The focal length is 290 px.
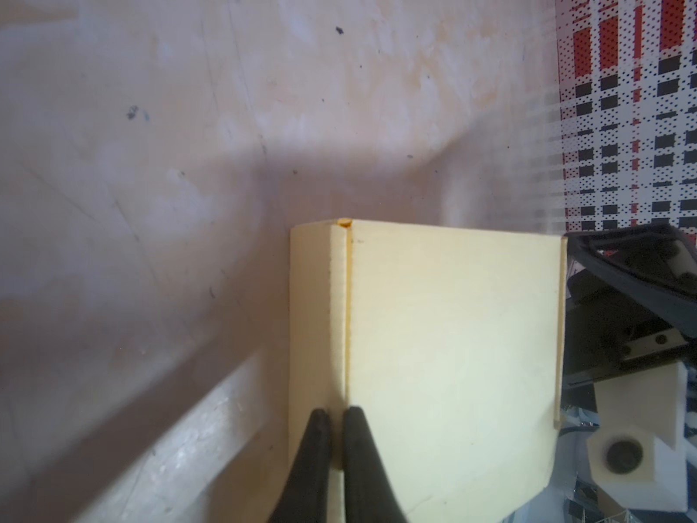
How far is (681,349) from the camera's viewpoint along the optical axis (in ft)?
0.59

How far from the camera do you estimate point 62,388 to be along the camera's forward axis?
0.250ft

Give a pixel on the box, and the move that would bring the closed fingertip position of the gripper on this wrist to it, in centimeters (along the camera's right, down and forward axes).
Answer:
[450, 338], offset (4.7, -2.0, 3.0)

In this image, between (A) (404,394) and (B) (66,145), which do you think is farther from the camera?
(A) (404,394)

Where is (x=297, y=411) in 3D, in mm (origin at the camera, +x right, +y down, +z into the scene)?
(-21, 57, 120)

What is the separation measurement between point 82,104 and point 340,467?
4.78 inches

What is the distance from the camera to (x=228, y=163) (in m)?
0.11

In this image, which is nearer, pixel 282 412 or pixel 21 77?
pixel 21 77

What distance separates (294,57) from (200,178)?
6.7 centimetres

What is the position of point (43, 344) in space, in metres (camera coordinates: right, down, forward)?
(-0.079, 0.020, 0.073)

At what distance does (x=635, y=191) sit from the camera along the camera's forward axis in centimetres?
56.6

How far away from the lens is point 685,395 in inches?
6.85

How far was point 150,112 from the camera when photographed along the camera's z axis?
0.288ft

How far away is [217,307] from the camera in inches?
4.15

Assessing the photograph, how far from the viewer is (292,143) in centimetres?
12.6

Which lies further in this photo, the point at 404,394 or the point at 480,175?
the point at 480,175

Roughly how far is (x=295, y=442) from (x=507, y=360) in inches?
4.22

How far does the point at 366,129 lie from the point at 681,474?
0.751 feet
